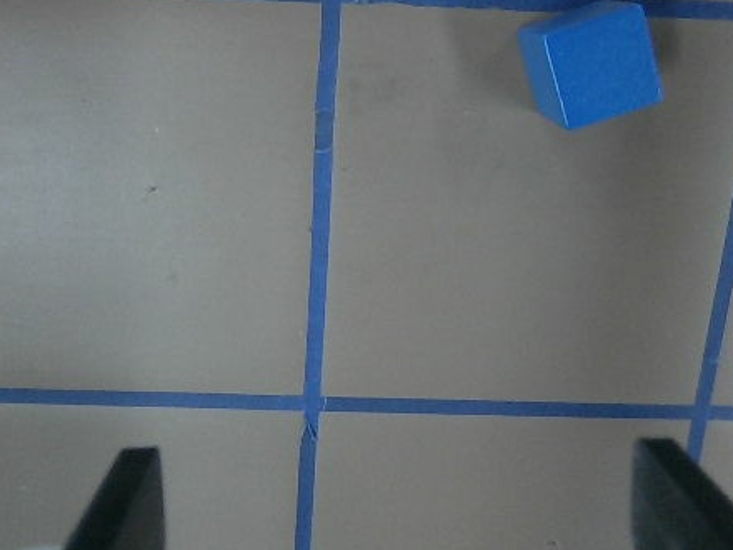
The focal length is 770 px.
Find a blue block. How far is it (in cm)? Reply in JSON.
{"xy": [588, 57], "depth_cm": 36.7}
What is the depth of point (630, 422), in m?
0.474
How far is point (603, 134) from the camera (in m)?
0.429
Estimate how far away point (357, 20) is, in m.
0.409
